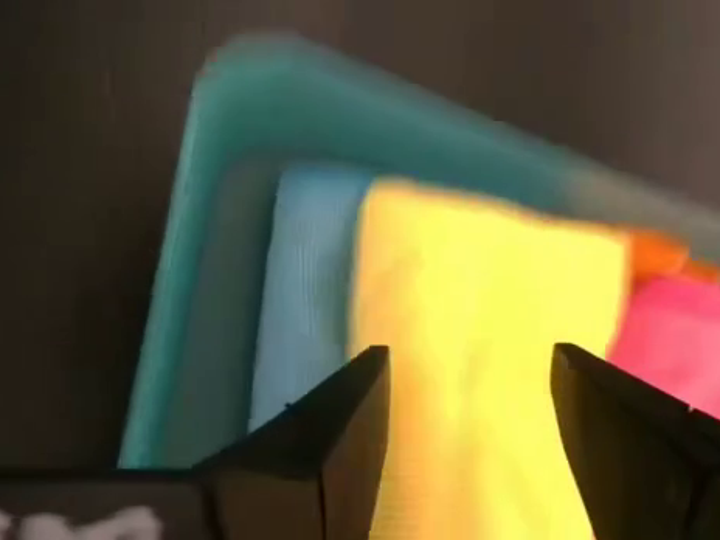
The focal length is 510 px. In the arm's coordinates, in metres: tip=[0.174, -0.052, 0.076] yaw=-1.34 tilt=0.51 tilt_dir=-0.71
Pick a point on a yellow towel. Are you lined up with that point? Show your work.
Yellow towel: at (464, 292)
Where the gripper would land: (424, 344)
Error right in the picture ≈ 0.012 m
Error up in the picture ≈ 0.014 m
Picture right, in the arm's axes = (cos(yaw), sin(yaw)) = (cos(-1.34), sin(-1.34)) = (0.229, -0.973)
Picture up, in the arm's axes = (-sin(yaw), cos(yaw)) = (0.973, 0.229)
Move = error right × picture right + error up × picture up = 0.012 × (0.229, -0.973) + 0.014 × (0.973, 0.229) = (0.016, -0.008) m
Target = tip + move = (0.174, -0.052) + (0.016, -0.008) = (0.190, -0.060) m
Length of the move = √(0.016² + (-0.008)²) = 0.018 m
Lined up (within 0.02 m)? 0.018 < 0.02, so yes
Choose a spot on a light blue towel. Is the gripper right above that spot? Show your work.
Light blue towel: at (303, 292)
Where the gripper would land: (424, 344)
Error right in the picture ≈ -0.026 m
Error up in the picture ≈ 0.012 m
Picture right, in the arm's axes = (cos(yaw), sin(yaw)) = (cos(-1.34), sin(-1.34)) = (0.229, -0.973)
Picture up, in the arm's axes = (-sin(yaw), cos(yaw)) = (0.973, 0.229)
Move = error right × picture right + error up × picture up = -0.026 × (0.229, -0.973) + 0.012 × (0.973, 0.229) = (0.006, 0.028) m
Target = tip + move = (0.174, -0.052) + (0.006, 0.028) = (0.180, -0.024) m
Length of the move = √(0.006² + 0.028²) = 0.029 m
Lined up (within 0.02 m)? 0.029 ≥ 0.02, so no
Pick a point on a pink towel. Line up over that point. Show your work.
Pink towel: at (699, 339)
Where the gripper would land: (424, 344)
Error right in the picture ≈ 0.106 m
Error up in the picture ≈ -0.006 m
Picture right, in the arm's axes = (cos(yaw), sin(yaw)) = (cos(-1.34), sin(-1.34)) = (0.229, -0.973)
Picture up, in the arm's axes = (-sin(yaw), cos(yaw)) = (0.973, 0.229)
Move = error right × picture right + error up × picture up = 0.106 × (0.229, -0.973) + (-0.006) × (0.973, 0.229) = (0.018, -0.105) m
Target = tip + move = (0.174, -0.052) + (0.018, -0.105) = (0.192, -0.157) m
Length of the move = √(0.018² + (-0.105)²) = 0.107 m
Lined up to begin with (within 0.02 m)? 0.107 ≥ 0.02, so no
